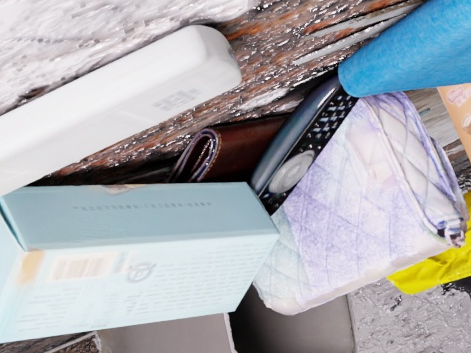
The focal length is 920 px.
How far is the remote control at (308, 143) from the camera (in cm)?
60.6
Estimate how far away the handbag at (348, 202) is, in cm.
71.3
